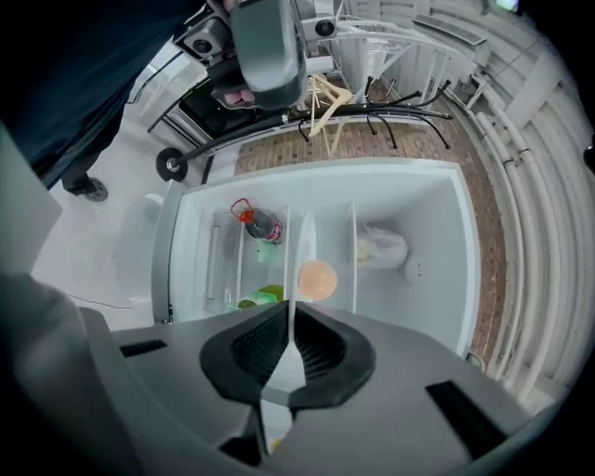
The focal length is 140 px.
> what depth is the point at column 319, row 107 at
51.0 cm
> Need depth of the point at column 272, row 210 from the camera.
49.6 cm
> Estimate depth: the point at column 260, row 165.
102.9 cm
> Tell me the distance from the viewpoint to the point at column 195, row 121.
70.4 cm
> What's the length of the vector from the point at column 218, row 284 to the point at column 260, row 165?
93.4 cm
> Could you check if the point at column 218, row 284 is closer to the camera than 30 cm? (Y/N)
N
